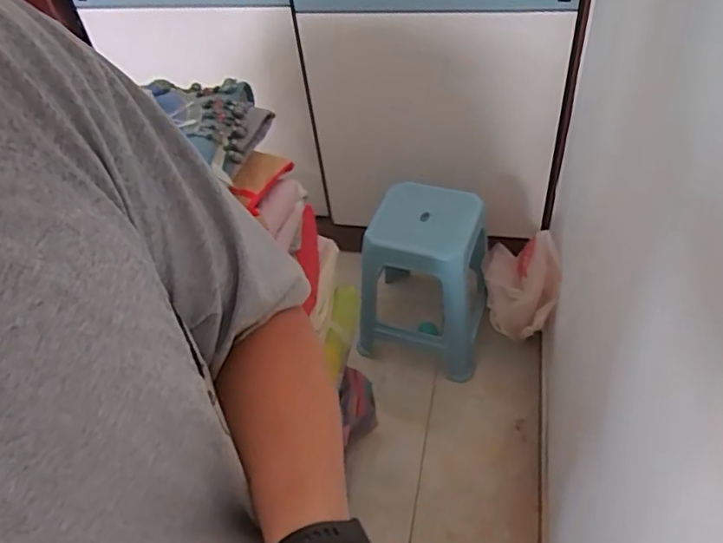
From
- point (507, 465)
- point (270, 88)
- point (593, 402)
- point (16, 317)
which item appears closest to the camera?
point (16, 317)

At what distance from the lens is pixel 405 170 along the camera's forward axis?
78.11 inches

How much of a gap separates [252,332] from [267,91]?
1577mm

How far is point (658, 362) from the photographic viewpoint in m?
1.24

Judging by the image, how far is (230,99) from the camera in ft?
3.53

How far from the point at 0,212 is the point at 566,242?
4.757 ft

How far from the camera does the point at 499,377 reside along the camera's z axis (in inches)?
67.18

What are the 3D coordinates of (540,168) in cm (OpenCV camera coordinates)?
(55.4, -31.8, 181.0)

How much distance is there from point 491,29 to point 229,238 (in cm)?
133.8

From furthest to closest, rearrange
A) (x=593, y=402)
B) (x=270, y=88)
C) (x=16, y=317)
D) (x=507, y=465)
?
(x=270, y=88) → (x=507, y=465) → (x=593, y=402) → (x=16, y=317)

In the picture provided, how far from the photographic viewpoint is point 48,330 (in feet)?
0.75

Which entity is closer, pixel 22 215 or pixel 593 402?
pixel 22 215

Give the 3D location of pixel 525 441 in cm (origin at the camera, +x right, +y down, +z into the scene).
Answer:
(44.9, 46.3, 159.7)

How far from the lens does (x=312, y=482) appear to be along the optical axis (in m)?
0.33

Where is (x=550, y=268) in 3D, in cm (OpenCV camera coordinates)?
(50.8, -0.8, 156.8)

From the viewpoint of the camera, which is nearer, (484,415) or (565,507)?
(565,507)

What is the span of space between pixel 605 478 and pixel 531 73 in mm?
1045

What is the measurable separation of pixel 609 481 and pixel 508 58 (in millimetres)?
1088

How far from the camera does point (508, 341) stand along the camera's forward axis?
5.701ft

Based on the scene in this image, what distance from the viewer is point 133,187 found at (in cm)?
30.2

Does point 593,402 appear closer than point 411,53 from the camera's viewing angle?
Yes

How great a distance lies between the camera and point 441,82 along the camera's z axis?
5.591 ft

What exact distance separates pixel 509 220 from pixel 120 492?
6.010 feet
